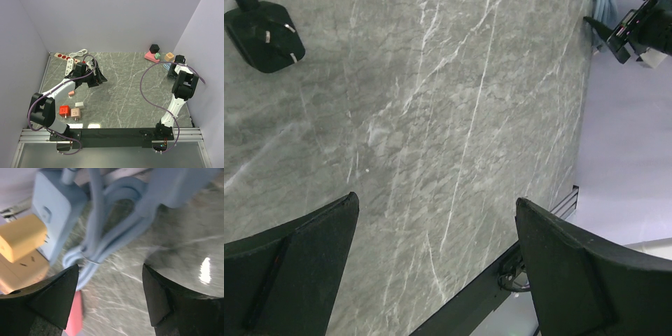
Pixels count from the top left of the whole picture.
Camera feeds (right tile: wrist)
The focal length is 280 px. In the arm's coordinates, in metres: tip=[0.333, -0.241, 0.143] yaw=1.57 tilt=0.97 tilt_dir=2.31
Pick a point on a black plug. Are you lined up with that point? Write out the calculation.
Black plug: at (263, 35)
Going straight down, the gripper lands at: (329, 159)
Offset right in the picture ≈ -0.043 m
Offset up in the picture ≈ 0.090 m
Picture right, in the arm's axes = (cos(yaw), sin(yaw)) = (cos(1.57), sin(1.57)) = (0.001, 1.000)
Picture up, in the arm's axes = (-sin(yaw), cos(yaw)) = (-1.000, 0.001)
Move = offset right * picture right + offset up * picture up = -0.043 * (0.001, 1.000) + 0.090 * (-1.000, 0.001) = (-0.090, -0.043) m
Goal = tip + move = (0.333, -0.241) + (-0.090, -0.043) = (0.243, -0.284) m
Distance to move = sqrt((-0.090)^2 + (-0.043)^2) = 0.100 m
Lined up (within 0.02 m)? 0.100 >= 0.02, so no
